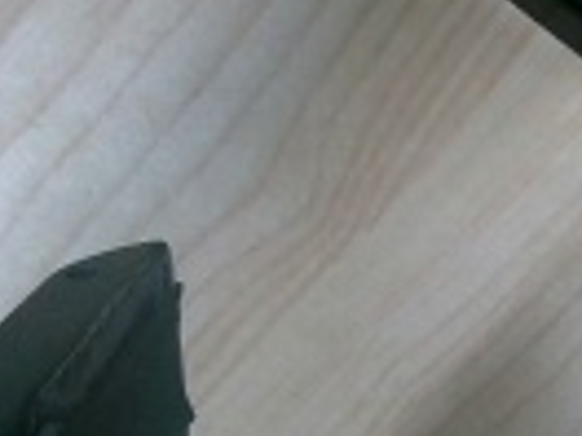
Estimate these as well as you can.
Measured from the camera, the spot at [235, 248] is 166 millimetres away.
The distance between the lens and the spot at [200, 310] is 164 millimetres.
The range from the camera to the spot at [271, 24] is 174 millimetres.
Measured point to point, the spot at [257, 116] and the spot at [491, 226] are 44 millimetres apart.
Between the spot at [562, 297] and the spot at [235, 248], the distance is 56 millimetres.
The camera is separated from the spot at [341, 244] by 164 millimetres.
Straight-line distance, the spot at [200, 310] to the spot at [341, 244]: 26 millimetres.
Along the camera's viewing axis, the spot at [257, 116] is 170 millimetres out.
